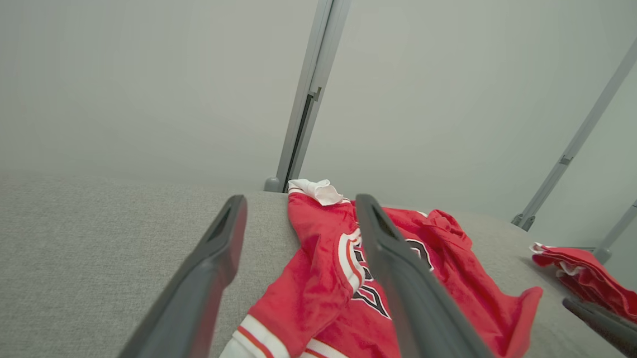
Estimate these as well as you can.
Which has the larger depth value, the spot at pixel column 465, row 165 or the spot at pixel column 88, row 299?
The spot at pixel column 465, row 165.
